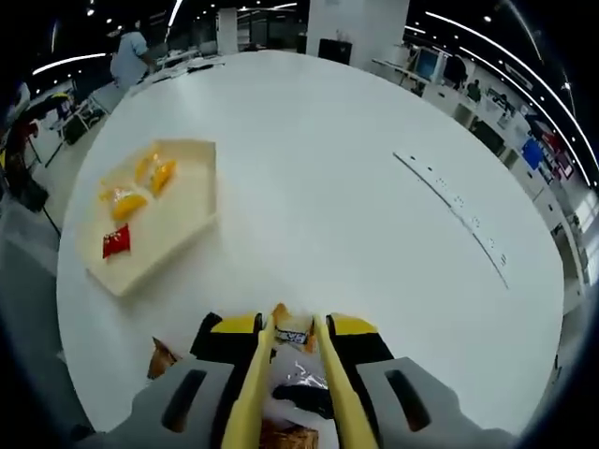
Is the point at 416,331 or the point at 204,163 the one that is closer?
the point at 416,331

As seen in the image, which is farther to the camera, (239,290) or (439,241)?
(439,241)

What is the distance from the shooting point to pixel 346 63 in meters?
1.814

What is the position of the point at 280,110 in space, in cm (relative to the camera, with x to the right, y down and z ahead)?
(-3.1, -22.7, 33.3)

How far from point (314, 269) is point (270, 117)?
0.287 meters

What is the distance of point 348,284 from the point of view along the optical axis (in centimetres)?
15.9

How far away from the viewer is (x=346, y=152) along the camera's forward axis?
26.4cm

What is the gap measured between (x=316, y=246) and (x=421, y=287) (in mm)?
112

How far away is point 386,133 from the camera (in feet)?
1.037

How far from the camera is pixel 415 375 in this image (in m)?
0.043

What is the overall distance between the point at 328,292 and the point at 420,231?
0.131m

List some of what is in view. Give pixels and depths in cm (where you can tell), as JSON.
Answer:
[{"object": "cream hexagonal tray", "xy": [198, 217], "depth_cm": 17.9}, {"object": "red packet", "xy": [114, 243]}, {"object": "small wrapped packet", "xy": [296, 339], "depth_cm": 11.9}, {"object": "long flat strip", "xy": [454, 201], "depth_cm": 22.9}]

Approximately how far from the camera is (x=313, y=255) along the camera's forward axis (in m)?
0.172

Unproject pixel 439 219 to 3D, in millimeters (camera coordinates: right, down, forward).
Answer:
(185, -12, 207)

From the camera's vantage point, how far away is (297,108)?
34.6 cm

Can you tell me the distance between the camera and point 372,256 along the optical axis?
0.174 metres

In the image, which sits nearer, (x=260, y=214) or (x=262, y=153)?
(x=260, y=214)

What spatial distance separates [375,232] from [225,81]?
64.0 cm
